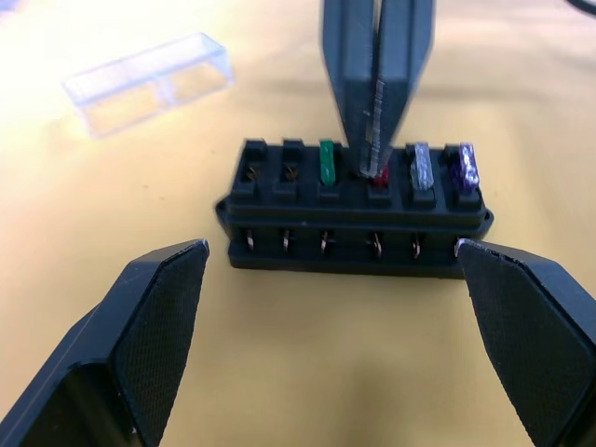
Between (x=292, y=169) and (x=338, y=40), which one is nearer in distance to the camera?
(x=338, y=40)

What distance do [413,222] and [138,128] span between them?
164mm

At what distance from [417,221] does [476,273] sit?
3.8 centimetres

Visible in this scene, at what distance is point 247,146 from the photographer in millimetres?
150

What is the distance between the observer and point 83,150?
0.200 metres

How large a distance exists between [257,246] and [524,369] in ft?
0.314

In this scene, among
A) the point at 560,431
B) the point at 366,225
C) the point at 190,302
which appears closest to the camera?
the point at 560,431

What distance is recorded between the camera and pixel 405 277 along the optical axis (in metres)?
0.142

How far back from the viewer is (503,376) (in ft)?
0.259

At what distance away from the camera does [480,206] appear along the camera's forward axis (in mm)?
125

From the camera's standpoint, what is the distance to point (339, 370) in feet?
0.388

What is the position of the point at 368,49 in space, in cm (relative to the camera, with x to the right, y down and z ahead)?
(2.1, -5.0, 10.5)

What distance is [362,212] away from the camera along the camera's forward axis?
0.418 feet

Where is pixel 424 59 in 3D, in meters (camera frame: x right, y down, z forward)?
(0.038, -0.048, 0.107)

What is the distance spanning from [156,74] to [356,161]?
6.29 inches

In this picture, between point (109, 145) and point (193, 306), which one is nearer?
point (193, 306)

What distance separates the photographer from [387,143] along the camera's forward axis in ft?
0.372

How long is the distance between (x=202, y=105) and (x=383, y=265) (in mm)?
150

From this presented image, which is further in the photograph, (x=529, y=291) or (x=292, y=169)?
(x=292, y=169)

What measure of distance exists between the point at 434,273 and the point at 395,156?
0.047 m

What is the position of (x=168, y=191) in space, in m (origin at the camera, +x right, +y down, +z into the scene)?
(-0.062, -0.015, 0.176)

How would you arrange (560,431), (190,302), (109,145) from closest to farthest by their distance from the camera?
(560,431), (190,302), (109,145)

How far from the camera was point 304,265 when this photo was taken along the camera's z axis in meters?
0.141
